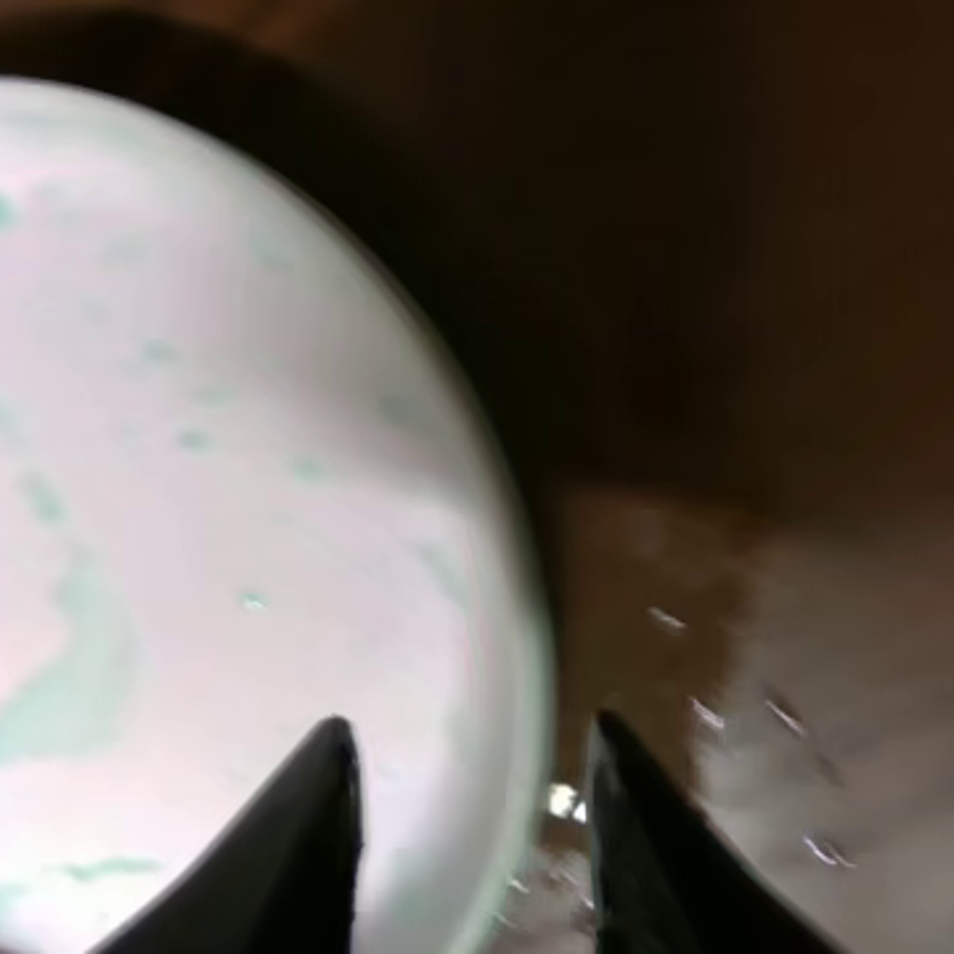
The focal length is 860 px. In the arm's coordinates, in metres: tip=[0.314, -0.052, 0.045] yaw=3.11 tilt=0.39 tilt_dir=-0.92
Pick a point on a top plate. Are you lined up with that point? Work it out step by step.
Top plate: at (70, 504)
Spot straight below the gripper: (524, 662)
Offset right in the picture: about -0.087 m
Offset up in the picture: about 0.019 m
Picture right, in the arm's axes = (cos(yaw), sin(yaw)) = (cos(3.11), sin(3.11)) = (-1.000, 0.032)
Picture up, in the arm's axes = (-sin(yaw), cos(yaw)) = (-0.032, -1.000)
Move = offset right * picture right + offset up * picture up = -0.087 * (-1.000, 0.032) + 0.019 * (-0.032, -1.000) = (0.086, -0.022) m
Goal = tip + move = (0.314, -0.052) + (0.086, -0.022) = (0.400, -0.074) m
Length of the move = sqrt(0.086^2 + (-0.022)^2) = 0.089 m
Lined up (within 0.02 m)? 0.089 >= 0.02, so no
